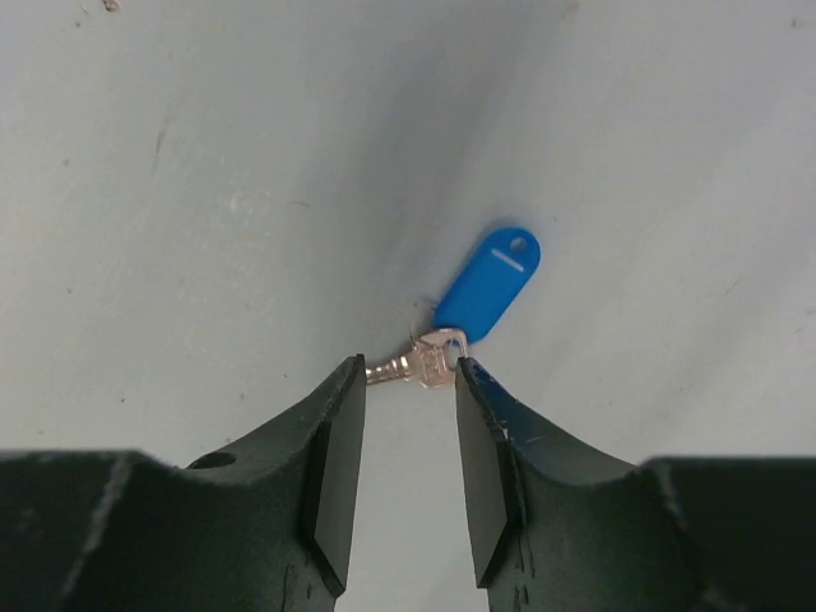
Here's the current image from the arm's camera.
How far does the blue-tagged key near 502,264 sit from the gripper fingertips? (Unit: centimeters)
4.9 cm
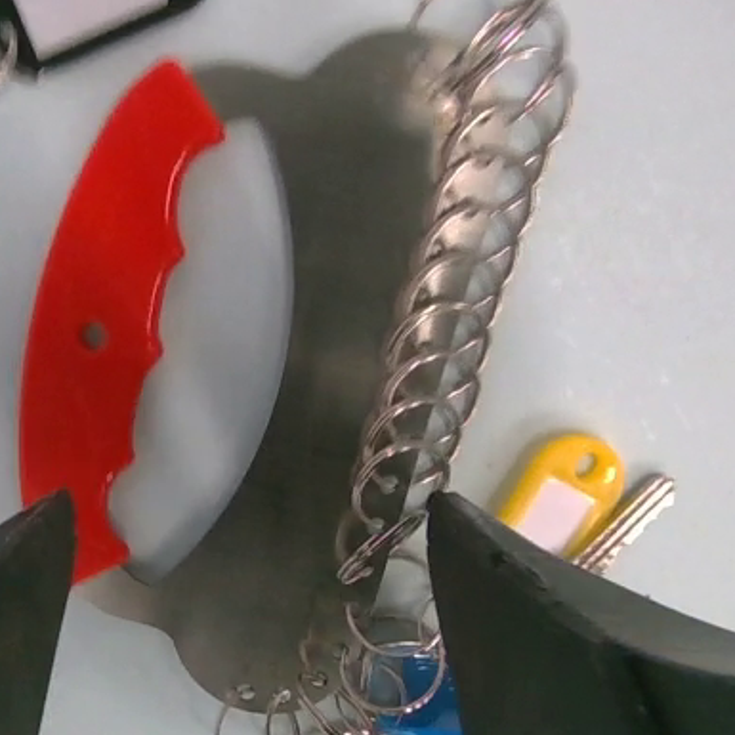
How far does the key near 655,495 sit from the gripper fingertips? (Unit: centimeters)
9.1 cm
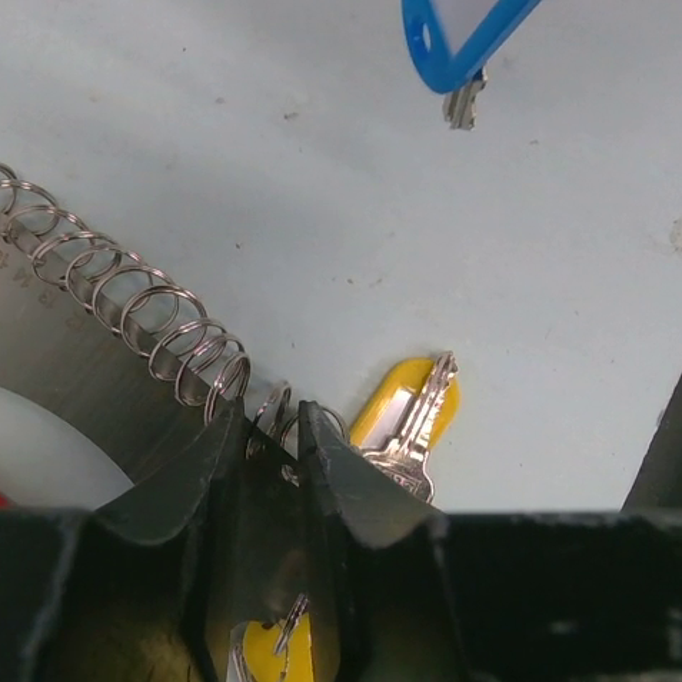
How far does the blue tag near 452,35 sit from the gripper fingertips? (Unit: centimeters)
9.6 cm
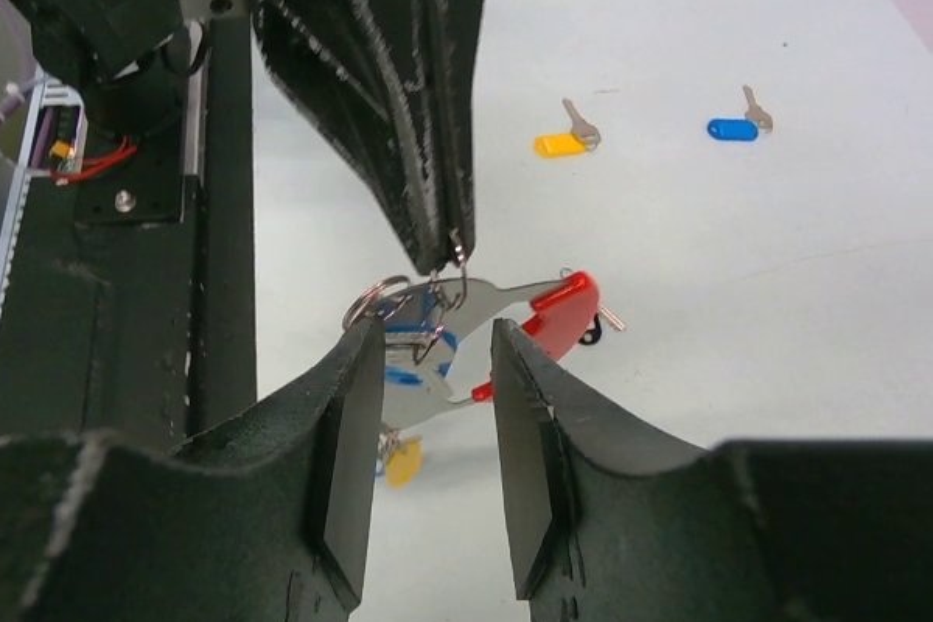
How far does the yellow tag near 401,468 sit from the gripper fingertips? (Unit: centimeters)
24.8 cm
